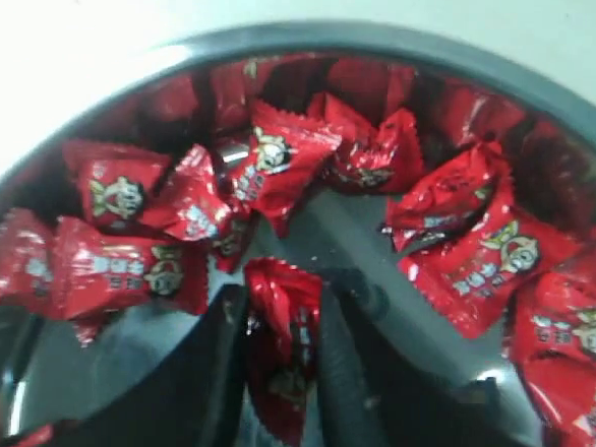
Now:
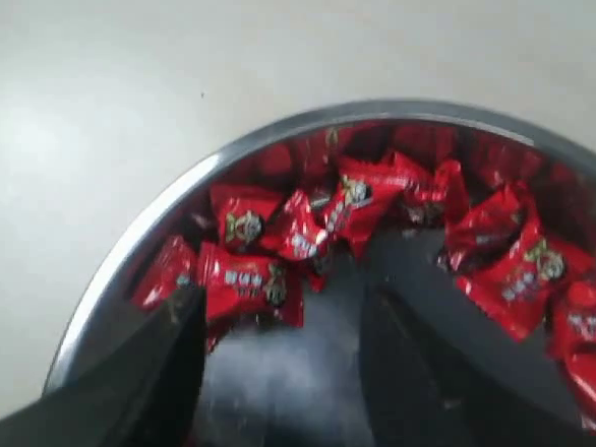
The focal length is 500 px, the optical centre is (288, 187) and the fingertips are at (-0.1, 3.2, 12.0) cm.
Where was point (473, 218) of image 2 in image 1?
[425, 191]
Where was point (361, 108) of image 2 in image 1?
[290, 32]
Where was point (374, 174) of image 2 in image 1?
[297, 129]
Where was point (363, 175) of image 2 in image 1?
[282, 129]
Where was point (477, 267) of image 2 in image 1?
[426, 251]
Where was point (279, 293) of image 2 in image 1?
[168, 281]
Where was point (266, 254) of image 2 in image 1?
[151, 232]
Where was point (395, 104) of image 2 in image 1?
[335, 28]
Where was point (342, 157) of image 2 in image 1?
[257, 102]
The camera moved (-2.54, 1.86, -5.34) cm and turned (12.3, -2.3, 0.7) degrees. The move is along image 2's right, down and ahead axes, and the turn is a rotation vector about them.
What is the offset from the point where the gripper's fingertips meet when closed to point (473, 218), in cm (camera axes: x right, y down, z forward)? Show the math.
Same point in image 1: (425, 191)
Lens distortion: small
With the camera's turn undone = (425, 191) rotated by (-12.3, 2.3, -0.7) degrees = (451, 299)
Disparity in y = 299 - 218 = 81 px
Pixels from centre = 299 - 187 = 112 px
Depth = (focal length · move down - pixels from centre · move ahead) / disparity = (500 · 1.86 - 112 · (-5.34)) / 81 = (930 - (-598.08)) / 81 = 1528.08 / 81 = 18.9 cm
Right of the camera = (x - centre x) · depth / focal length = (473 - 288) · 18.9 / 500 = 7.0 cm
Down from the camera = (y - centre y) · depth / focal length = (218 - 187) · 18.9 / 500 = 1.2 cm
Offset = (right, down, depth) - fingertips = (7.0, 1.2, 18.9) - (-0.1, 3.2, 12.0) = (7.1, -2.0, 6.9) cm
Is that point where the fingertips would close? no
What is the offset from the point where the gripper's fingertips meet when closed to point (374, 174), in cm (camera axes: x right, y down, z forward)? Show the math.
Same point in image 1: (297, 129)
Lens distortion: small
With the camera's turn undone = (297, 129) rotated by (-12.3, 2.3, -0.7) degrees = (317, 237)
Disparity in y = 237 - 174 = 63 px
Pixels from centre = 237 - 187 = 50 px
Depth = (focal length · move down - pixels from centre · move ahead) / disparity = (500 · 1.86 - 50 · (-5.34)) / 63 = (930 - (-267)) / 63 = 1197 / 63 = 19.0 cm
Right of the camera = (x - centre x) · depth / focal length = (374 - 288) · 19.0 / 500 = 3.3 cm
Down from the camera = (y - centre y) · depth / focal length = (174 - 187) · 19.0 / 500 = -0.5 cm
Offset = (right, down, depth) - fingertips = (3.3, -0.5, 19.0) - (-0.1, 3.2, 12.0) = (3.4, -3.7, 7.0) cm
Is that point where the fingertips would close? no
